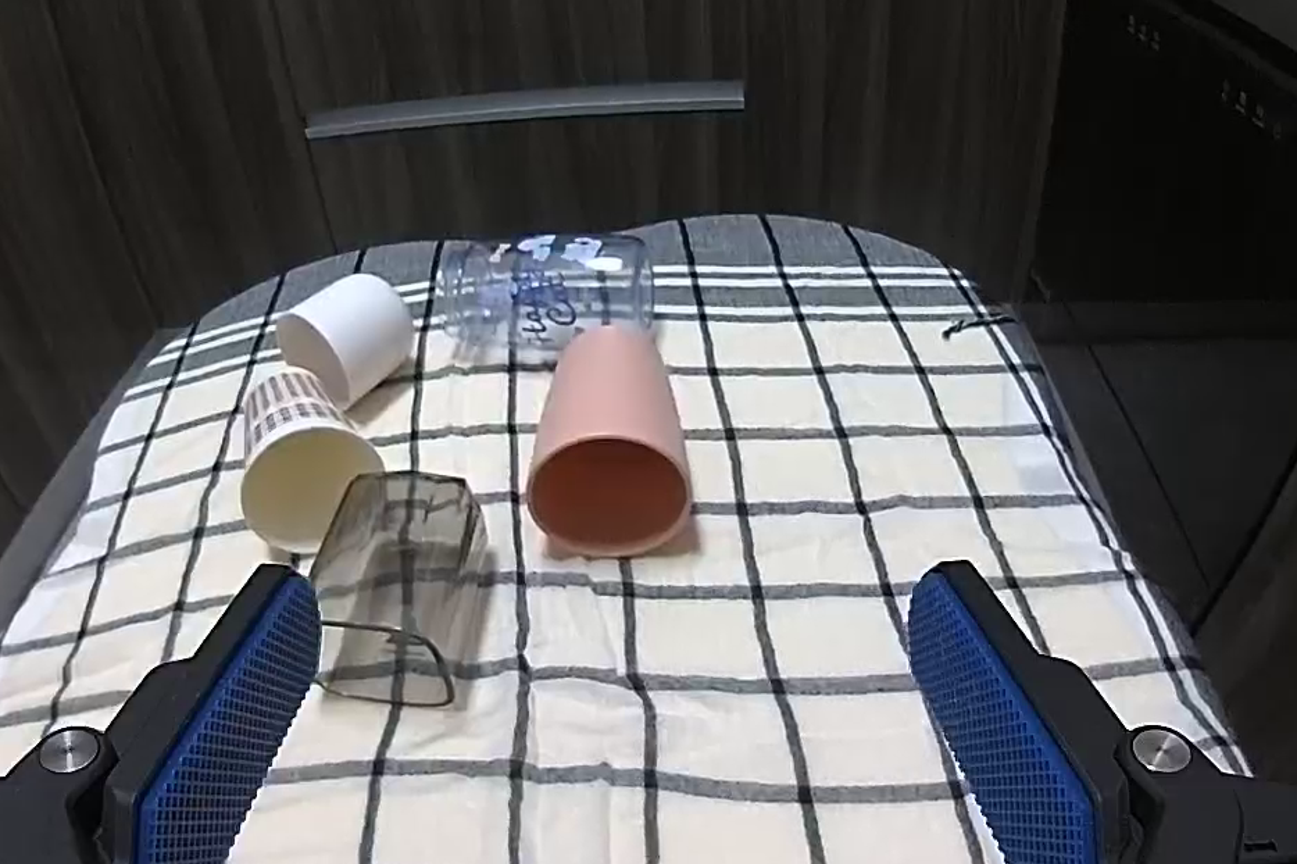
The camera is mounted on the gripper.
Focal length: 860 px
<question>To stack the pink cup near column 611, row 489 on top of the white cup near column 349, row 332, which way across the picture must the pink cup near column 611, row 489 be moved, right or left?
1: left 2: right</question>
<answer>1: left</answer>
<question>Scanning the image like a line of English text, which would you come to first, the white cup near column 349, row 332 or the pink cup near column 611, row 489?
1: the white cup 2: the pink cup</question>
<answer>1: the white cup</answer>
